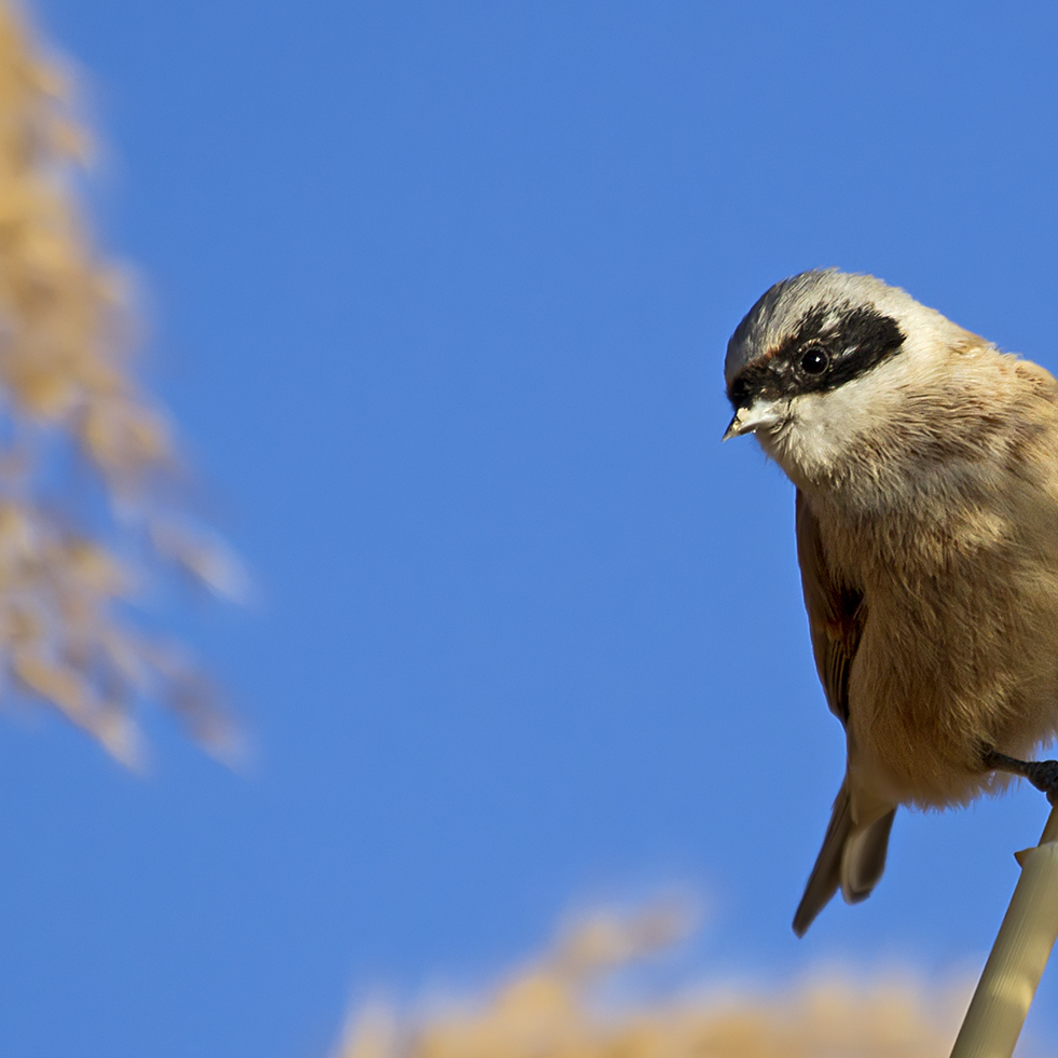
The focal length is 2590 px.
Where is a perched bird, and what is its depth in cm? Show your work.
Location: (936, 550)
Opposite edges: (867, 276), (991, 786)
Span in pixels = sqrt((991 - 867)**2 + (786 - 276)**2) = 525 px
Real span ~ 6.2 cm
Depth = focal length * real span / span in pixels = 2590 * 6.2 / 525 = 30.6 cm
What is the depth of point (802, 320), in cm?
30.4
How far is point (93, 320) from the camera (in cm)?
22.3
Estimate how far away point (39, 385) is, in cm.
22.1
